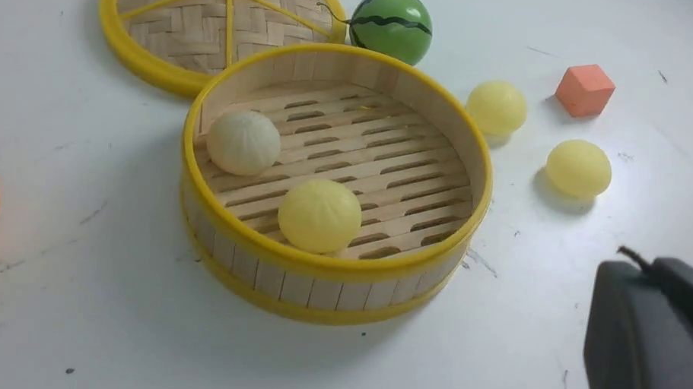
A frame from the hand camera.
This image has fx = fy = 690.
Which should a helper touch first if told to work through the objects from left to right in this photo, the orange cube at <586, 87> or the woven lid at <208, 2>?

the woven lid

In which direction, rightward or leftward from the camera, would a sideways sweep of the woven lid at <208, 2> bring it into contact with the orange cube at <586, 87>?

rightward

